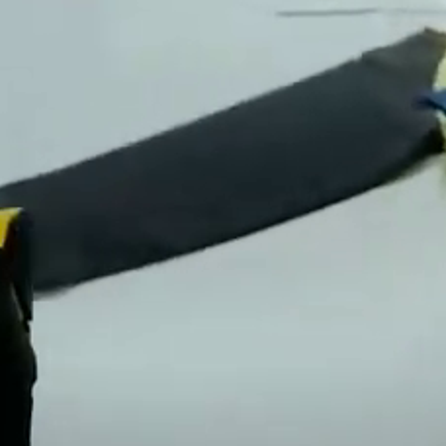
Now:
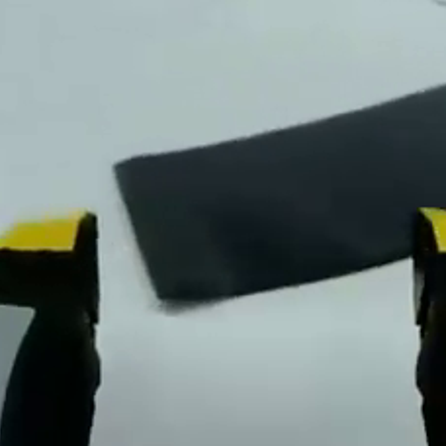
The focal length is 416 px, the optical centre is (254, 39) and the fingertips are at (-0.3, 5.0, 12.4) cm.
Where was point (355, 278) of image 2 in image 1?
[174, 265]
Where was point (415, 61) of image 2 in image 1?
[265, 65]
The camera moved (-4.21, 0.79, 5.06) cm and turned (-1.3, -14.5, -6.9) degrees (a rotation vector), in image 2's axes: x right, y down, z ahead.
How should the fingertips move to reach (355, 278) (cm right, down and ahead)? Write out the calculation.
Same point in image 1: (174, 265)
Lens distortion: too large to triangulate
Estimated depth ~ 14.8 cm
Right of the camera ~ 4.2 cm
Down from the camera ~ 9.9 cm
Offset = (right, down, depth) - fingertips = (4.2, 9.9, 14.8) - (-0.3, 5.0, 12.4) = (4.5, 4.9, 2.4) cm
Between the fingers? no
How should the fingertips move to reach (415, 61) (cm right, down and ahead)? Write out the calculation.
Same point in image 1: (265, 65)
Lens distortion: too large to triangulate
Estimated depth ~ 31.5 cm
Right of the camera ~ 12.9 cm
Down from the camera ~ 1.8 cm
Offset = (right, down, depth) - fingertips = (12.9, 1.8, 31.5) - (-0.3, 5.0, 12.4) = (13.2, -3.2, 19.1) cm
Between the fingers? no
